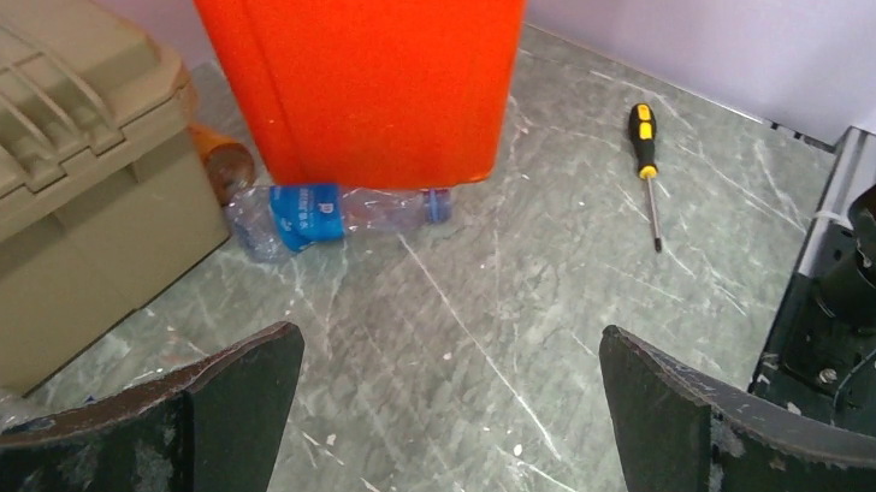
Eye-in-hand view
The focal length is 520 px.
Q1. Would the bottle seen at [282, 215] survive a crop that discards everything to the left of the gripper?
A1. no

Q2. If only the right half of the picture were blacked out, would the bottle seen at [282, 215] be mostly blacked out too?
A2. no

